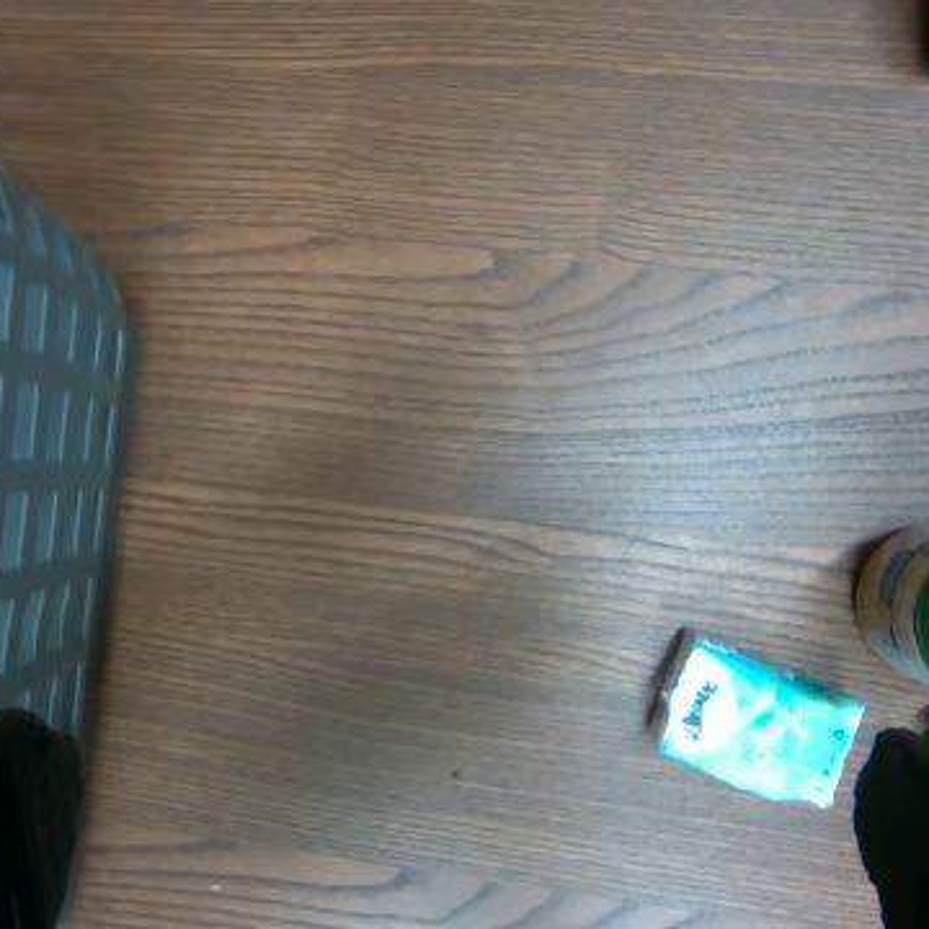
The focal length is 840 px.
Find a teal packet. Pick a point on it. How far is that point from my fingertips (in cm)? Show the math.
Where the fingertips would meet: pixel (452, 763), depth ≈ 9.5 cm
Teal packet: pixel (752, 723), depth ≈ 34.3 cm
Forward = object depth - fingertip depth = 34.3 - 9.5 = 24.8 cm
Right of the fingertips ≈ 12.1 cm
Down from the fingertips ≈ 7.2 cm
Distance = √(forward² + right² + down²) = √(24.8² + 12.1² + 7.2²) = 28.5 cm
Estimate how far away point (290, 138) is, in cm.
39.5
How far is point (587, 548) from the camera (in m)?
0.378
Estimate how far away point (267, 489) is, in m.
0.391
